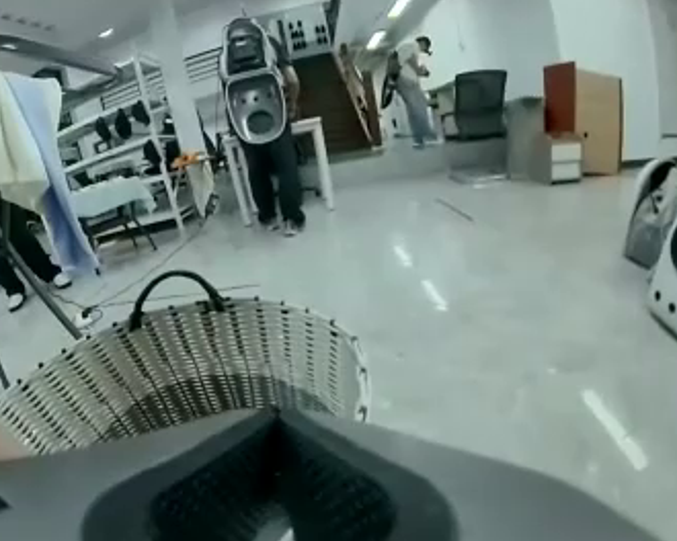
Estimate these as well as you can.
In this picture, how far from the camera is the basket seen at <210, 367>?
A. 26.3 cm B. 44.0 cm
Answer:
B.
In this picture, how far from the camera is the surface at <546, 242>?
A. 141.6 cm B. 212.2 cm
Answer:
A.
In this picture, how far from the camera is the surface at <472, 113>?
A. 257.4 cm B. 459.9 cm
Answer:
A.
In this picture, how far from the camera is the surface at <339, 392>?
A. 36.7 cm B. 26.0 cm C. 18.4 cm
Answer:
A.
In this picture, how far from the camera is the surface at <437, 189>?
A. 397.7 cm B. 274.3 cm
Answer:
B.
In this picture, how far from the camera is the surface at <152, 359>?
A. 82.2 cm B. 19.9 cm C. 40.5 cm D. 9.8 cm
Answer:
C.
